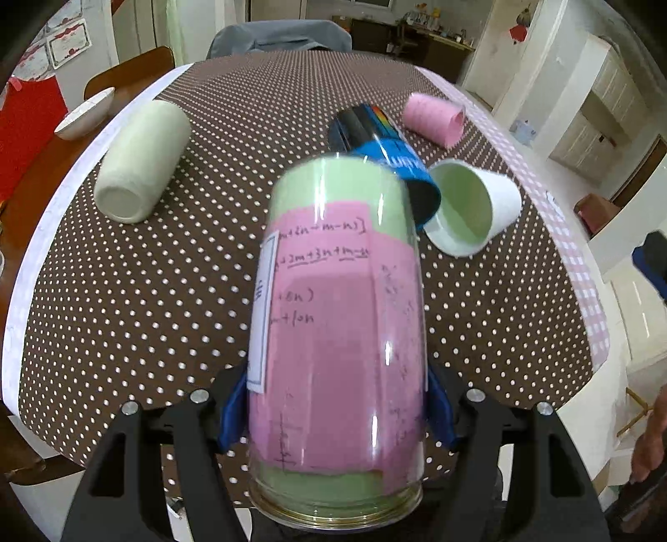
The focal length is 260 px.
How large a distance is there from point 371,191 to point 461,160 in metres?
0.26

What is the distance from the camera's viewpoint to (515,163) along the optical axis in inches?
12.05

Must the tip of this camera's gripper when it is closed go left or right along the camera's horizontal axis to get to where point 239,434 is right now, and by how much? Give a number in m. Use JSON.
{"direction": "left", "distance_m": 0.033}

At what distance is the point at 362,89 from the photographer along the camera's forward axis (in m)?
0.34

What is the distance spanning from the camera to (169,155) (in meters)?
0.17

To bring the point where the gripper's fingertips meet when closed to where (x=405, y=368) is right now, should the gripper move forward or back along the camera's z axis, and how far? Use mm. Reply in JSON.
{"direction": "back", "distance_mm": 57}

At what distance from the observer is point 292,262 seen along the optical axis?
3.19 inches

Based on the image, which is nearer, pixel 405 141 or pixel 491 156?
pixel 405 141

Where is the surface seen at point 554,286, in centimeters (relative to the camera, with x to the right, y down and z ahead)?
(22.9, 0.7, 19.6)

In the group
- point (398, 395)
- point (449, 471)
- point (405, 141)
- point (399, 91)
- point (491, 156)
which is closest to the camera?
point (398, 395)

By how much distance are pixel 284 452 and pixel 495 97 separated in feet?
13.21

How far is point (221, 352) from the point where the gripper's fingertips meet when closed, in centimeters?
6.8

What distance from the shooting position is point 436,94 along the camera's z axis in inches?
15.42

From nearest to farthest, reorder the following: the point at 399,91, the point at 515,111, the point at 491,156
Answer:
the point at 491,156 → the point at 399,91 → the point at 515,111

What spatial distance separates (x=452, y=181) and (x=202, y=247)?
19.7 cm

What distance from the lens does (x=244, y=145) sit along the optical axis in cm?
23.1

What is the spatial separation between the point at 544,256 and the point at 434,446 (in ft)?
0.76

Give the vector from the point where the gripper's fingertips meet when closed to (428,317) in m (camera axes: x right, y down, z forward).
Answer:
(0.064, -0.009, 0.037)

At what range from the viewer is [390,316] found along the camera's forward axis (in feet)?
0.25

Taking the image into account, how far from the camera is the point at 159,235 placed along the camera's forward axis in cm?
17.1

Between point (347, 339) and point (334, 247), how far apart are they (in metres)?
0.03

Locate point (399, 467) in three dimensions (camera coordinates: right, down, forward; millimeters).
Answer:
(20, 58, 62)

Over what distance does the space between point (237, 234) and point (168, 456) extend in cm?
16.0

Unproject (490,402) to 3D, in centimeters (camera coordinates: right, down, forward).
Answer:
(5.1, 4.1, 6.6)

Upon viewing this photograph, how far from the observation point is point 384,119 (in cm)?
17.1

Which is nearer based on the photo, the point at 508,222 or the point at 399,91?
the point at 508,222

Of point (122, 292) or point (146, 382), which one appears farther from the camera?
point (122, 292)
